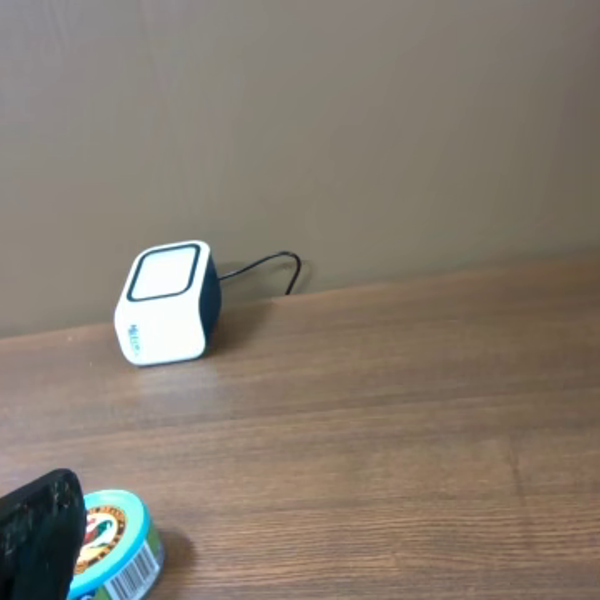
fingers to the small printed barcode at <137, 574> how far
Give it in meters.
0.257 m
